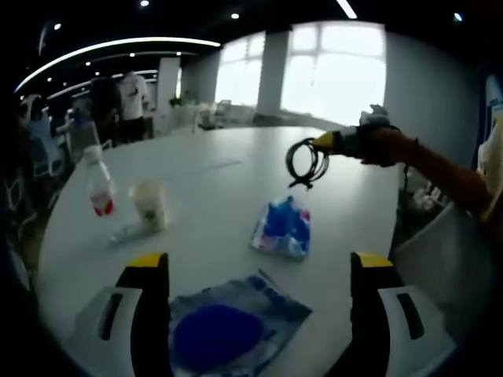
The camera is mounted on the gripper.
Operator: Numbering the items starting from the image's left edge, which gets number 1, the blue disc or the paper cup?
Robot: the paper cup
Operator: Pulling the paper cup to centre it in the picture: is the leading edge its right or left side?
Robot: right
Operator: A gripper starting at the camera moves straight at a fixed speed. Which of the paper cup or the blue disc takes more time to reach?
Robot: the paper cup
Operator: Considering only the paper cup and the blue disc, is the paper cup in the foreground or the background?
Robot: the background
